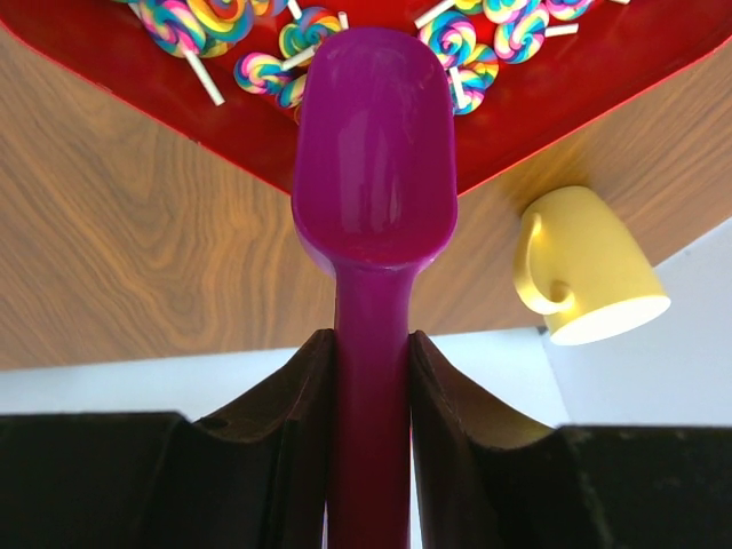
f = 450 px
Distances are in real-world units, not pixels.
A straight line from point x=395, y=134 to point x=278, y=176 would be 8.3 cm long.
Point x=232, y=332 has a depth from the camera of 46.7 cm.
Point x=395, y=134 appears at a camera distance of 12.7 cm.
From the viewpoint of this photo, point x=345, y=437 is 11.2 cm away.
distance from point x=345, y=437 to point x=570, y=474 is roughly 8.7 cm
